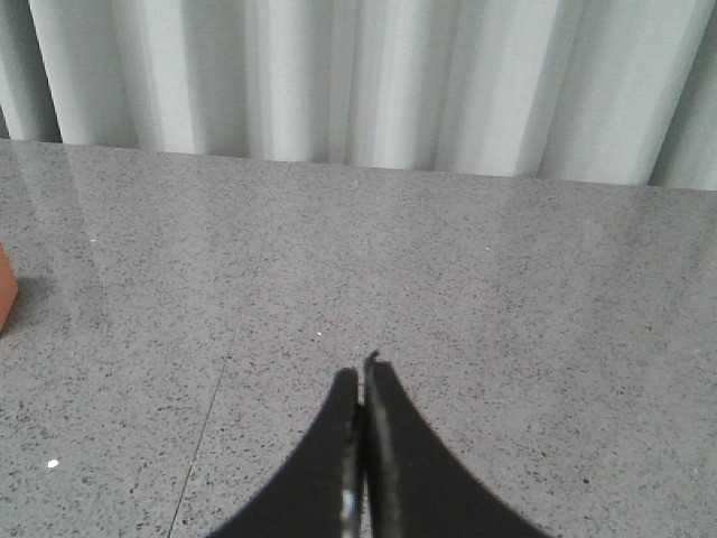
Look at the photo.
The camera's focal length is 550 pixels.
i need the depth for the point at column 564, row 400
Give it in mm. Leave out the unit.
388
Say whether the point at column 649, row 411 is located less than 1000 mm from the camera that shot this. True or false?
True.
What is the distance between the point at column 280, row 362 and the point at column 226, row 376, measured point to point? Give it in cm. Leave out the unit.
3.9
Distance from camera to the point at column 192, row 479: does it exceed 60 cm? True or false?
False.
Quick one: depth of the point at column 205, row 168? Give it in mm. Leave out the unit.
648
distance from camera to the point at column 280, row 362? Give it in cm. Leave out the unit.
40.0
